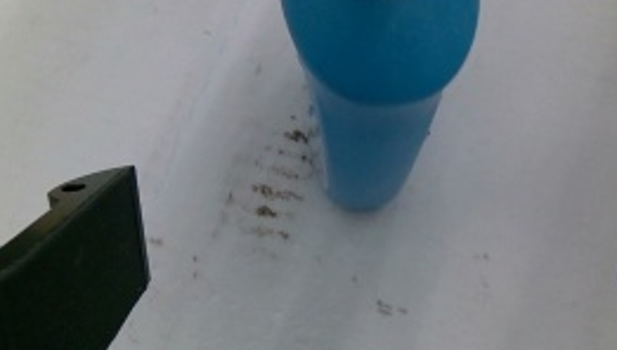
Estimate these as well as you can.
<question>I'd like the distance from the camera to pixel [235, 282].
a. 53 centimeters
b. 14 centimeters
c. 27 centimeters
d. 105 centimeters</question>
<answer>c. 27 centimeters</answer>
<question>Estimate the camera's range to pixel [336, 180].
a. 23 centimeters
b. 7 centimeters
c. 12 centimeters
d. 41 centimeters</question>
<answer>a. 23 centimeters</answer>
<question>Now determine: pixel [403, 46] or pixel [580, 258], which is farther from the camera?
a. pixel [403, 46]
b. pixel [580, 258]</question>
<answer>b. pixel [580, 258]</answer>
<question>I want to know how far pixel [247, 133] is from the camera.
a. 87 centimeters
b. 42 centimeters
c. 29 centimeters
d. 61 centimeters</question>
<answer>c. 29 centimeters</answer>
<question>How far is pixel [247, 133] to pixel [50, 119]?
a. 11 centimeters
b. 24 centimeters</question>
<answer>a. 11 centimeters</answer>
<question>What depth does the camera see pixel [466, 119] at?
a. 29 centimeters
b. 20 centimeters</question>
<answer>a. 29 centimeters</answer>
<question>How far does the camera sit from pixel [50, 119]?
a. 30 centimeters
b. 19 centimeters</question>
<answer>a. 30 centimeters</answer>
